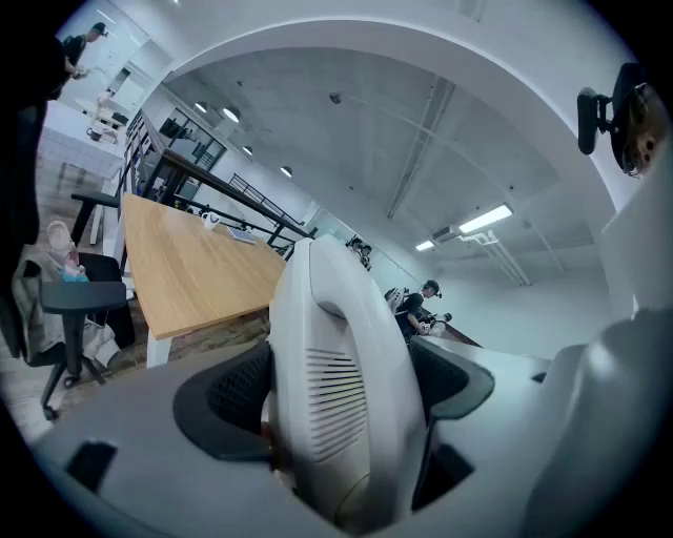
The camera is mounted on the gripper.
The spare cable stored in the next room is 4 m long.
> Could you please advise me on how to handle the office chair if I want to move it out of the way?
Hold it by the backrest or armrests and roll it slowly on its casters.
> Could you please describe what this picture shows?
A fisheye view from a gripper shows a white ribbed object between its dark jaws, with a wooden table, an office chair, railings and a few people in a bright indoor space.
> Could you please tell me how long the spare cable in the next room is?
The spare cable is 4 m long.
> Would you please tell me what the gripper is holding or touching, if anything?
A white, handset-like object with ribbed slots
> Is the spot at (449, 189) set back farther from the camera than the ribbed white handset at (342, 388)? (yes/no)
yes
